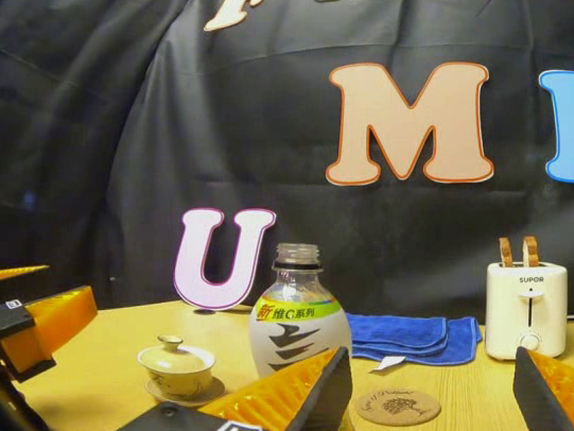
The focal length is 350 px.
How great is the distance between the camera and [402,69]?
70.9cm

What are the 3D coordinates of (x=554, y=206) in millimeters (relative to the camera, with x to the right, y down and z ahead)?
(511, -18, 498)

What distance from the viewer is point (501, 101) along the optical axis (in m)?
0.577

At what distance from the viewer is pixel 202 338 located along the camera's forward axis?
555mm

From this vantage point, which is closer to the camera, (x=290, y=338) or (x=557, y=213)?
(x=290, y=338)

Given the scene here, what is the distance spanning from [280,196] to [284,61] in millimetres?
424

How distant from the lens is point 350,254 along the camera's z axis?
2.367 ft

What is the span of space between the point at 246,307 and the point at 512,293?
0.635m

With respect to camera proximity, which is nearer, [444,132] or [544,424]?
[544,424]

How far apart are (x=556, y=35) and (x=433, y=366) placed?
2.912ft

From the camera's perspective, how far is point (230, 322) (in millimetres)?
677

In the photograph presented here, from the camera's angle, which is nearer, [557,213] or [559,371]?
[559,371]

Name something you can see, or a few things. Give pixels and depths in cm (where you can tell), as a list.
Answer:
- white toaster [525, 309]: 33.5 cm
- folded blue towel [413, 339]: 46.2 cm
- teacup [175, 365]
- round brown coaster [397, 408]: 28.2 cm

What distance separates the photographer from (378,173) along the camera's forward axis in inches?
27.35

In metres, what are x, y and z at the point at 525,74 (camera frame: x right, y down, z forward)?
(0.501, -0.377, 0.552)

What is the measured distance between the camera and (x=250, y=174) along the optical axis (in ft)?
2.759

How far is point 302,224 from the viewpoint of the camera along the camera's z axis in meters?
0.782

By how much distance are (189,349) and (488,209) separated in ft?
1.924
